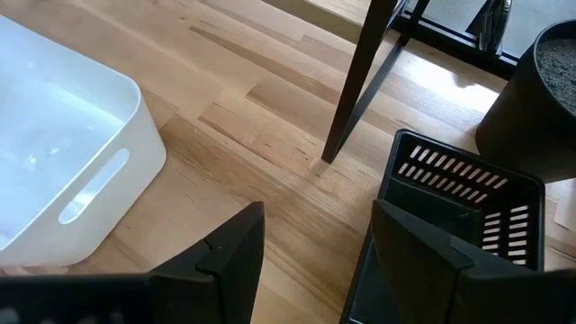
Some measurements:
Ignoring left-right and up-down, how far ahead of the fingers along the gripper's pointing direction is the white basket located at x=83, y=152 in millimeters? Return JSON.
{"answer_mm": 151}
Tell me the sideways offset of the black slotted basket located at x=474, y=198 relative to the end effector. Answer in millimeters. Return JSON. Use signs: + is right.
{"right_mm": 143}
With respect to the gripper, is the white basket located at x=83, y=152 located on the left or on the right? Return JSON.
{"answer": "left"}
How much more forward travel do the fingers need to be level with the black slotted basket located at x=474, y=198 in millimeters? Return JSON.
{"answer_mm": 131}
